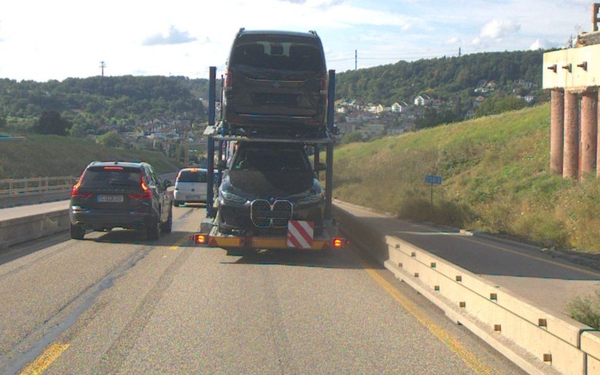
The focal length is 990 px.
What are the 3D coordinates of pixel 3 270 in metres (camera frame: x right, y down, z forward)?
(-4.42, 1.17, 14.67)

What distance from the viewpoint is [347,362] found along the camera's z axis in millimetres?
8138

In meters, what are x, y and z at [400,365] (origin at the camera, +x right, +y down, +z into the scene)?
(0.79, 1.34, 7.90)

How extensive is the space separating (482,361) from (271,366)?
5.63 feet

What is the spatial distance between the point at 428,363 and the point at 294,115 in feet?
30.3

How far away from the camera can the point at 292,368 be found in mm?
7753

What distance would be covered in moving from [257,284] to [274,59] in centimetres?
471

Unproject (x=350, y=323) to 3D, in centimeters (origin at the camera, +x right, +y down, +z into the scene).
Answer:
(51, 130, 998)

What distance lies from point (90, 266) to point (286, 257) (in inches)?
136

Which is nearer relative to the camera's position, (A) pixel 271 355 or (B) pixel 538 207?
(A) pixel 271 355

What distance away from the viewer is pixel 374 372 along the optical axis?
760 cm

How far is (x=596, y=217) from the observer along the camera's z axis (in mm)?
23422

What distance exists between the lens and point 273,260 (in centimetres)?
1704

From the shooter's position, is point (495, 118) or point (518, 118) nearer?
point (518, 118)

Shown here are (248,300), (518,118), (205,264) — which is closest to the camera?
(248,300)

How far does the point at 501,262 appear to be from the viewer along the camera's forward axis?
17173 millimetres

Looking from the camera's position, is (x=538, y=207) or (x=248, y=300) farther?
(x=538, y=207)

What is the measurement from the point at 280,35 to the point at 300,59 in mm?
530

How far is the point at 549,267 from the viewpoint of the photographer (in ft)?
54.4

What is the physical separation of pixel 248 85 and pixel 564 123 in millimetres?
21102

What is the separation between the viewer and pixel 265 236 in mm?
18017

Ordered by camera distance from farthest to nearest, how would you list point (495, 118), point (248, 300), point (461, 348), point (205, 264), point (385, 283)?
1. point (495, 118)
2. point (205, 264)
3. point (385, 283)
4. point (248, 300)
5. point (461, 348)

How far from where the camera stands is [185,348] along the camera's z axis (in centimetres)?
851
